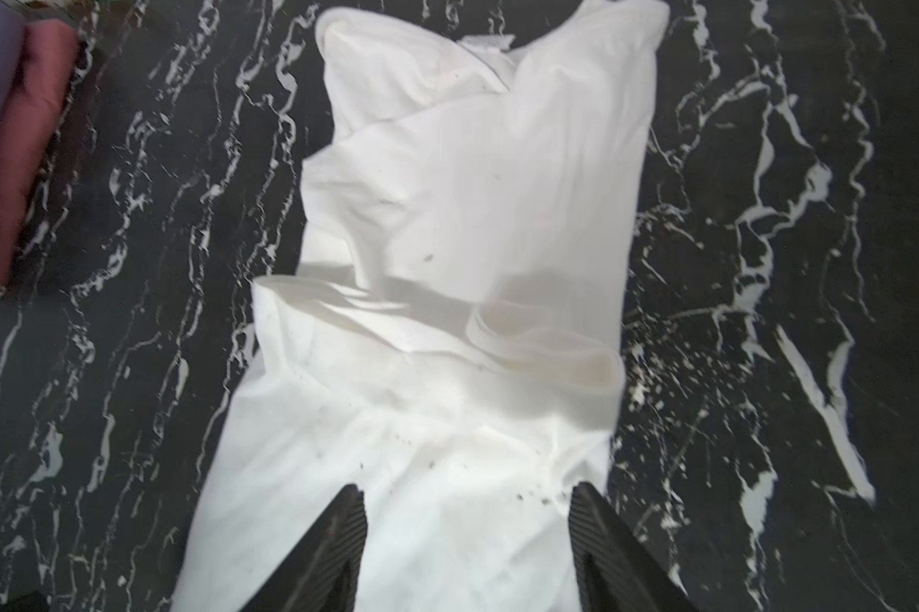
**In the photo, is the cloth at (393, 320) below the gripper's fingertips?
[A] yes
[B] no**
[B] no

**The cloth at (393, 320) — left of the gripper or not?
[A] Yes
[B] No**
[A] Yes

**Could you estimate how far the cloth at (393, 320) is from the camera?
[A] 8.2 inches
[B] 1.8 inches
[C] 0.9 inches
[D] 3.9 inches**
[A] 8.2 inches

